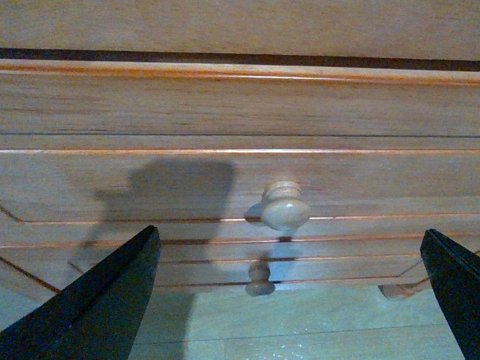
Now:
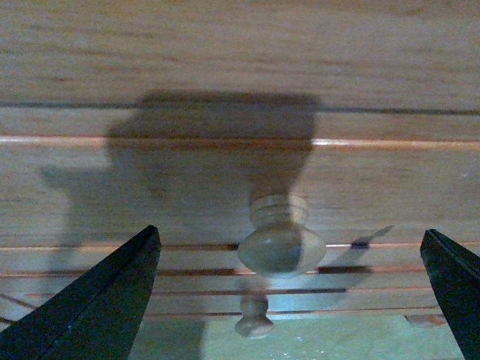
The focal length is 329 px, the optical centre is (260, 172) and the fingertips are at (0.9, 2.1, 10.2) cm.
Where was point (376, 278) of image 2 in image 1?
[352, 246]
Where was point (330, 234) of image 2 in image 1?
[315, 208]
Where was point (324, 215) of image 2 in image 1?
[311, 194]
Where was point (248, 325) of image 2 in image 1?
[255, 286]
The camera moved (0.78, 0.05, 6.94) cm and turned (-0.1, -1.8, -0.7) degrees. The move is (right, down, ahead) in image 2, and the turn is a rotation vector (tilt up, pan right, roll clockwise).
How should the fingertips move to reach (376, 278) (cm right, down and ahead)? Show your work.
In image 1: (352, 246)
Lens distortion: small
With the camera's turn undone = (352, 246) rotated by (0.1, 1.8, 0.7) degrees = (362, 247)
Shift in y = 247 − 278 = -31 px
Pixels from centre = 247 − 172 = 75 px
Depth = (focal length × move down − pixels from centre × move ahead) / shift = (329 × 0.05 − 75 × 6.94) / (-31) = (16.45 − 520.5) / (-31) = -504.05 / (-31) = 16.3 cm
Right of the camera = (x − centre x) × depth / focal length = (376 − 260) × 16.3 / 329 = 5.7 cm
Down from the camera = (y − centre y) × depth / focal length = (278 − 172) × 16.3 / 329 = 5.3 cm
Offset = (right, down, depth) − fingertips = (5.7, 5.3, 16.3) − (0.9, 2.1, 10.2) = (4.8, 3.2, 6.1) cm
Between the fingers? no
